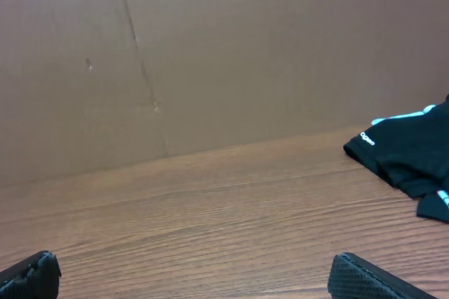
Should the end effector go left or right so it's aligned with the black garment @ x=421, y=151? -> right
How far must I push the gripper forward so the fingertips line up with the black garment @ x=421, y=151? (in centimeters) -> 29.3
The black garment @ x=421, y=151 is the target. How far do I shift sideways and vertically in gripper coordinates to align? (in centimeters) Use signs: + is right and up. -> [30.8, -8.1]
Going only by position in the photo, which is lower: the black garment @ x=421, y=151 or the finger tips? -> the finger tips
